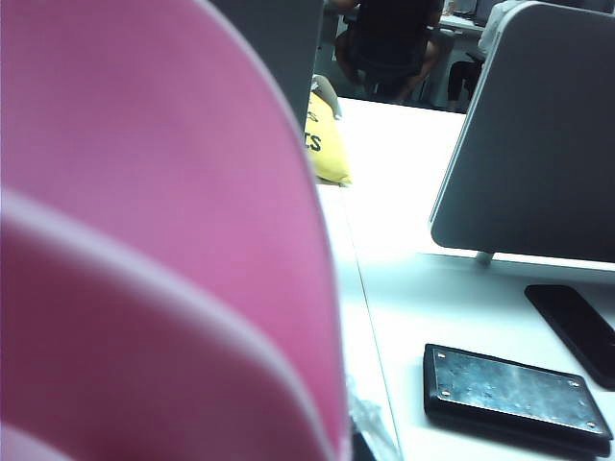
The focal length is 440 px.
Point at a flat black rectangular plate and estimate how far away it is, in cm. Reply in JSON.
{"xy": [513, 395], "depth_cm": 42.2}
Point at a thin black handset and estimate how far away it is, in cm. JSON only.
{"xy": [577, 332], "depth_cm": 53.5}
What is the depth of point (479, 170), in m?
0.55
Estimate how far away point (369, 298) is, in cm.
54.8
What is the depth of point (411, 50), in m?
2.72
